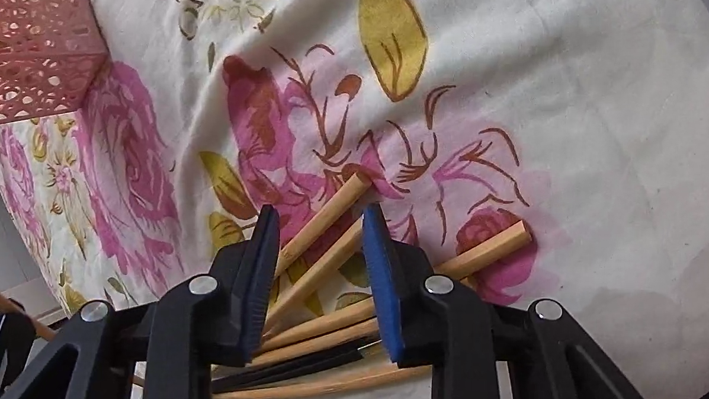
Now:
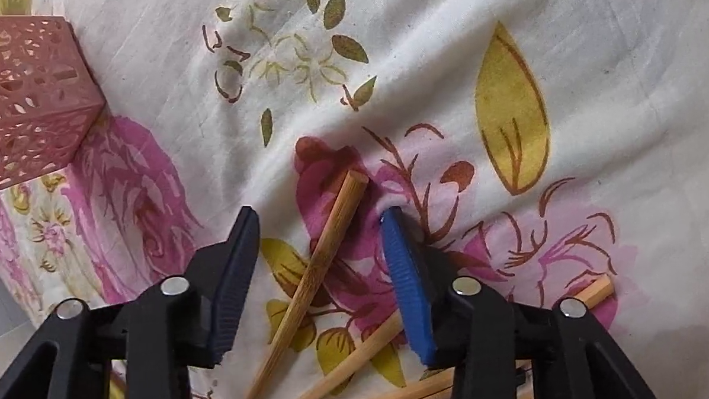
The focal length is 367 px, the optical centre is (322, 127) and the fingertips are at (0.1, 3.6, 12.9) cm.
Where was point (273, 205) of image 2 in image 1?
[211, 119]
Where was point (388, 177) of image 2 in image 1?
[294, 93]
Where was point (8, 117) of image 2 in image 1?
[29, 53]
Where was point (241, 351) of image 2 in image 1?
[191, 268]
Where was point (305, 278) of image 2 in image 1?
[235, 190]
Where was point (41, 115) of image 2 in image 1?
[54, 54]
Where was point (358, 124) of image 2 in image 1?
[267, 45]
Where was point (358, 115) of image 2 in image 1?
[264, 36]
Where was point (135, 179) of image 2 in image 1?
[124, 112]
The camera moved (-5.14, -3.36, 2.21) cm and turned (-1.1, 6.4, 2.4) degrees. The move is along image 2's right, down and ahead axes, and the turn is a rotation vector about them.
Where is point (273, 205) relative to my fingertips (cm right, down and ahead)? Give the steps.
Match in image 1: (211, 119)
Lens distortion: small
Corrected for the turn = (211, 119) rotated by (1.1, -6.4, -2.4) degrees = (164, 117)
Disparity in x = 164 - 273 = -109 px
Pixels from centre = 164 - 322 = -158 px
Depth = (focal length * move right - pixels from centre * move ahead) / disparity = (367 * (-5.14) - (-158) * 2.21) / (-109) = (-1886.38 - (-349.18)) / (-109) = -1537.2 / (-109) = 14.1 cm
Right of the camera = (x - centre x) * depth / focal length = (273 - 322) * 14.1 / 367 = -1.9 cm
Down from the camera = (y - centre y) * depth / focal length = (205 - 127) * 14.1 / 367 = 3.0 cm
From the fingertips = (right, down, depth) - fingertips = (-1.9, 3.0, 14.1) - (0.1, 3.6, 12.9) = (-2.0, -0.6, 1.2) cm
Would closing now pinch that exact spot? maybe
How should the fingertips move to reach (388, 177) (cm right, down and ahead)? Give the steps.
Match in image 1: (294, 93)
Lens distortion: small
Corrected for the turn = (294, 93) rotated by (1.1, -6.4, -2.4) degrees = (251, 87)
Disparity in x = 251 - 388 = -137 px
Pixels from centre = 251 - 322 = -71 px
Depth = (focal length * move right - pixels from centre * move ahead) / disparity = (367 * (-5.14) - (-71) * 2.21) / (-137) = (-1886.38 - (-156.91)) / (-137) = -1729.47 / (-137) = 12.6 cm
Right of the camera = (x - centre x) * depth / focal length = (388 - 322) * 12.6 / 367 = 2.3 cm
Down from the camera = (y - centre y) * depth / focal length = (177 - 127) * 12.6 / 367 = 1.7 cm
From the fingertips = (right, down, depth) - fingertips = (2.3, 1.7, 12.6) - (0.1, 3.6, 12.9) = (2.2, -1.9, -0.3) cm
Would closing now pinch that exact spot? no
